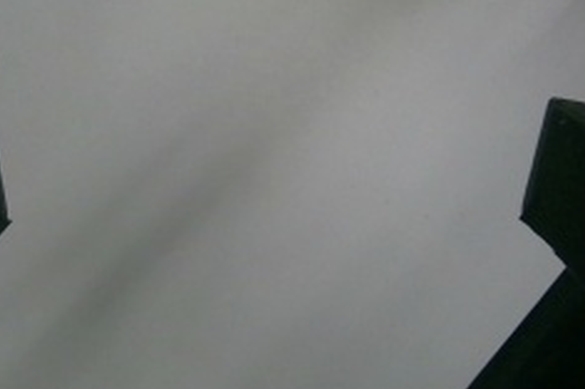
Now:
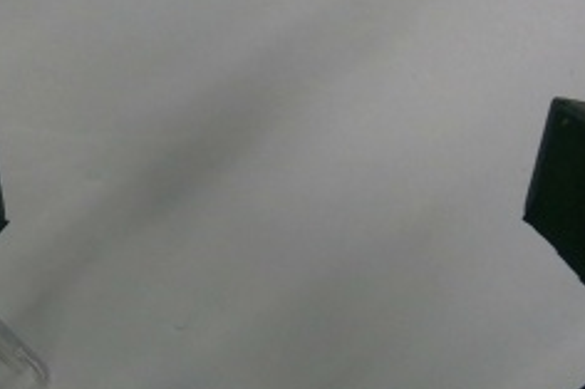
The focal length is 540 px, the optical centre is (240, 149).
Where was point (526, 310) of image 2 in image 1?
[388, 326]
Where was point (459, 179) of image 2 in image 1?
[295, 206]
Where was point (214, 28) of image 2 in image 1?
[36, 95]
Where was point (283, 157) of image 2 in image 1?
[120, 207]
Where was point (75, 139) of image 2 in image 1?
out of view
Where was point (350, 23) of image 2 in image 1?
[164, 76]
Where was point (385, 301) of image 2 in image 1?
[246, 337]
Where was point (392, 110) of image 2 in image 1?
[218, 149]
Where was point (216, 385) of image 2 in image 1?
out of view
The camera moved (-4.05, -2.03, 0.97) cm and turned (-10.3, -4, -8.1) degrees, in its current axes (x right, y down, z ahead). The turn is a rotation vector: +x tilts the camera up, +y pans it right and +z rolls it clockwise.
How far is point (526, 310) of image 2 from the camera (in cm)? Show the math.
Same point in image 1: (388, 326)
Lens distortion: small
With the camera's turn undone = (388, 326) rotated by (10.3, 4, 8.1) degrees = (402, 247)
Parallax in x = 402 - 526 = -124 px
Pixels from centre = 402 - 240 = 162 px
Depth = (focal length × move right - pixels from centre × move ahead) / parallax = (540 × (-4.05) - 162 × 0.97) / (-124) = (-2187 - 157.14) / (-124) = -2344.14 / (-124) = 18.9 cm
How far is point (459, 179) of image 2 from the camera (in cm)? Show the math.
Same point in image 1: (295, 206)
Lens distortion: small
With the camera's turn undone = (295, 206) rotated by (10.3, 4, 8.1) degrees = (331, 119)
Parallax in x = 331 - 459 = -128 px
Pixels from centre = 331 - 240 = 91 px
Depth = (focal length × move right - pixels from centre × move ahead) / parallax = (540 × (-4.05) - 91 × 0.97) / (-128) = (-2187 - 88.27) / (-128) = -2275.27 / (-128) = 17.8 cm
